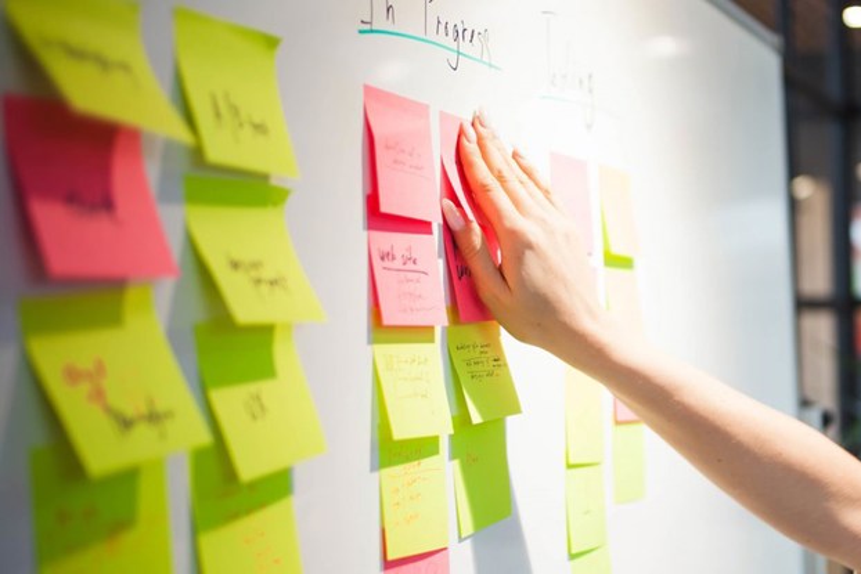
Between the pink sticky note at (402, 155) and the lime green sticky note at (111, 378), the object deeper in the scene is the pink sticky note.
End to end, the pink sticky note at (402, 155) spans about 70 mm.
